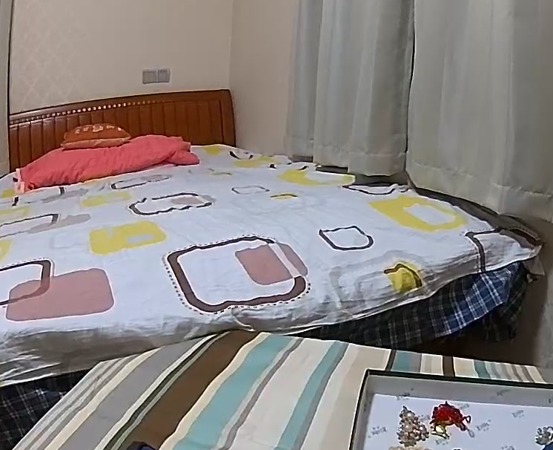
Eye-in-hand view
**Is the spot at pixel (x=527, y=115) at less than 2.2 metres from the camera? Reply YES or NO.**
YES

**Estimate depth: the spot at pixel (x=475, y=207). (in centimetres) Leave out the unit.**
126.6

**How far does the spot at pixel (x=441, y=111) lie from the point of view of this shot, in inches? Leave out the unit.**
50.3

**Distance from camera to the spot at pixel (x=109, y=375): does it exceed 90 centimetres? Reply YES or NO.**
NO

